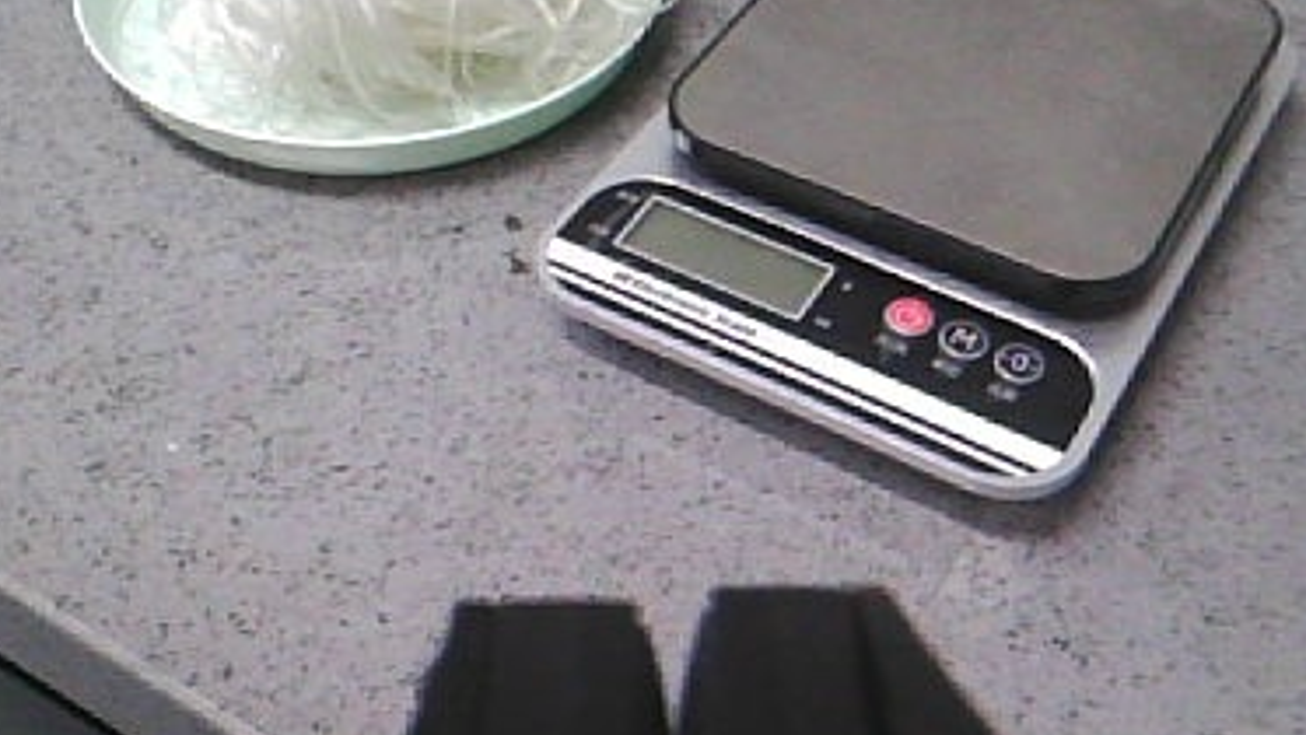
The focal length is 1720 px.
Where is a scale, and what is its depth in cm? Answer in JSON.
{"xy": [919, 208], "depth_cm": 43.4}
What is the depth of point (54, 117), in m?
0.51
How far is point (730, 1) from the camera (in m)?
0.56
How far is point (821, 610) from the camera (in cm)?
11.1
